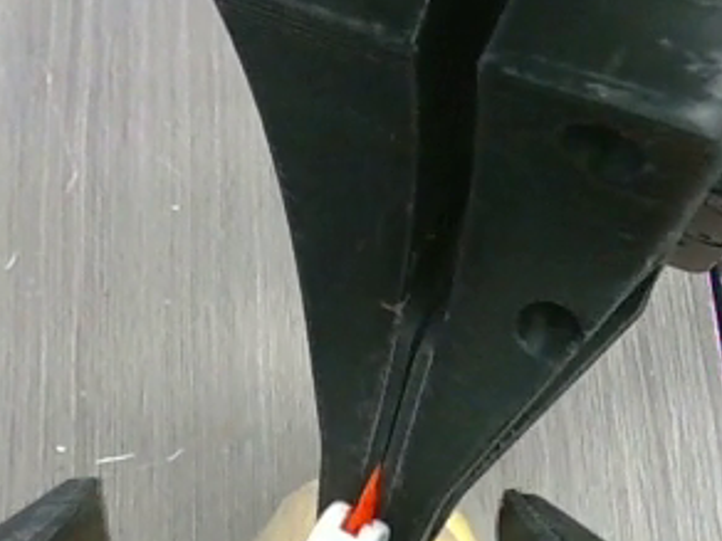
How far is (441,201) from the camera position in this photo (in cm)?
11.7

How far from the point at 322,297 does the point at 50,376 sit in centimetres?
33.0

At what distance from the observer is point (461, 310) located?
0.121m

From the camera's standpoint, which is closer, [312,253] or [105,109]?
[312,253]

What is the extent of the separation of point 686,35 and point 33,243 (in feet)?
1.356

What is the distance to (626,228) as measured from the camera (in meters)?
0.098

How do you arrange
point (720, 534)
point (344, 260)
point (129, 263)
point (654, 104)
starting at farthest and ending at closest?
point (129, 263), point (720, 534), point (344, 260), point (654, 104)

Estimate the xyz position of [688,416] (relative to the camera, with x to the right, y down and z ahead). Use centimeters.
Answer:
(14.0, 6.3, 41.7)

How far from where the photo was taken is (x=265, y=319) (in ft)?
1.436

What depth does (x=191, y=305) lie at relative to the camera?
44.1 centimetres

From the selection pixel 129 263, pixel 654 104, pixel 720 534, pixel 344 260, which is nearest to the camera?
pixel 654 104

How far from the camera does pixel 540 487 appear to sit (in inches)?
15.93

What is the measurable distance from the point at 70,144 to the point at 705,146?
0.431 m

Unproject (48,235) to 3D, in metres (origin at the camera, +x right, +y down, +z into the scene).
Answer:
(-0.148, -0.016, 0.456)

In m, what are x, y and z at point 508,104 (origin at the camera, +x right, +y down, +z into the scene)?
(0.013, -0.015, 0.090)

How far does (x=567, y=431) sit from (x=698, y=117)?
348 millimetres

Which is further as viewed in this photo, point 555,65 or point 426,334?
point 426,334

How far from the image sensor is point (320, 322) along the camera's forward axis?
0.436ft

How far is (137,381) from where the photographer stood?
1.397ft

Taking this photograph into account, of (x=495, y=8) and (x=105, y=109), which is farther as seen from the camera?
(x=105, y=109)

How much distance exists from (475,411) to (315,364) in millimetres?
24

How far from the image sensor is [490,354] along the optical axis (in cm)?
12.2

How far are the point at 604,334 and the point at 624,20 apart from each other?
0.068 meters
